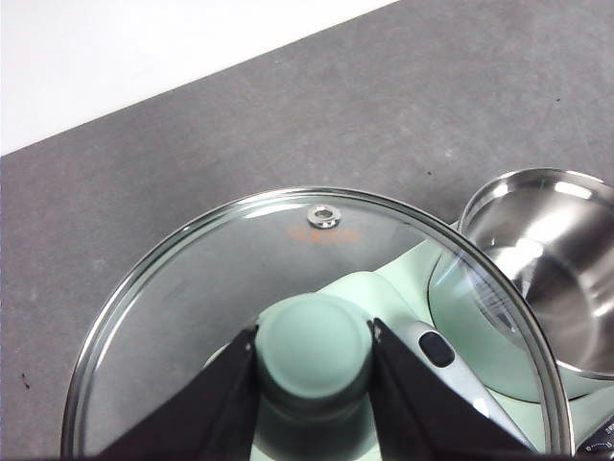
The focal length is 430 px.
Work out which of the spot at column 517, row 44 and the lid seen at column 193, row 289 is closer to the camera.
the lid seen at column 193, row 289
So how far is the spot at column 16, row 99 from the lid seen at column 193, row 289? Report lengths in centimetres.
approximately 44.7 cm
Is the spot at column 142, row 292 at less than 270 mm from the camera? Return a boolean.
true
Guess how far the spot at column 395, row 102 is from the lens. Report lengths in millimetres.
approximately 572 mm
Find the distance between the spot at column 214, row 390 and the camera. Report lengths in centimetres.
approximately 8.5 cm
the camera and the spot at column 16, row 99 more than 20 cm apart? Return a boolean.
true
